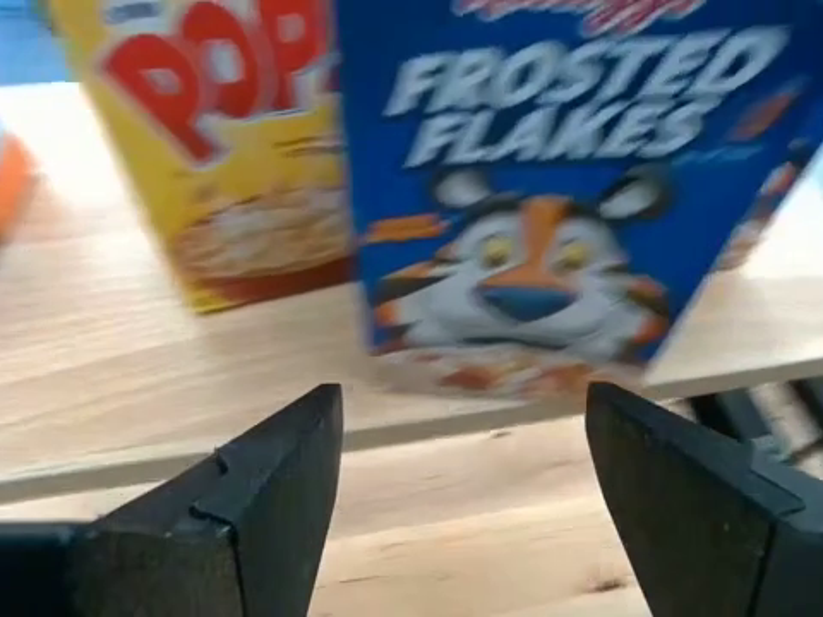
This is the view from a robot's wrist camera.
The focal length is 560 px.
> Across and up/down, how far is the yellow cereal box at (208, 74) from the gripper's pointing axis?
5.7 cm to the left, then 6.1 cm up
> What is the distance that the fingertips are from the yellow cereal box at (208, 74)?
9.1 cm
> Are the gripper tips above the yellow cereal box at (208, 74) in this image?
no
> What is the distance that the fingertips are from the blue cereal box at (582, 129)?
5.4 cm
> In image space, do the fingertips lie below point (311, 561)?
no
